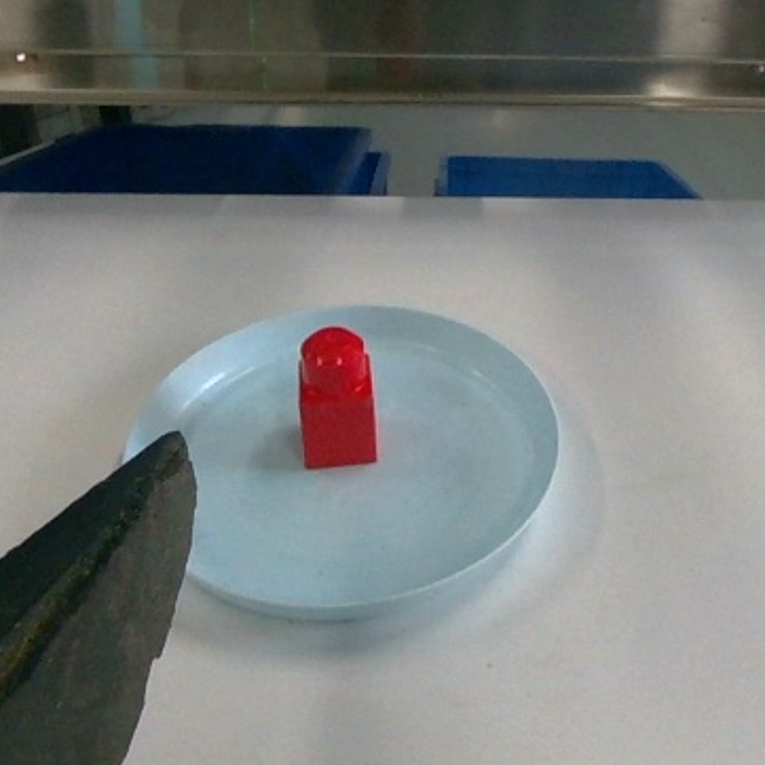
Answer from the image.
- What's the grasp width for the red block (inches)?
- Close to 1.2 inches.
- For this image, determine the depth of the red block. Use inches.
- That's 13.7 inches.
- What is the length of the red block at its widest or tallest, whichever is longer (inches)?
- Approximately 2.4 inches.
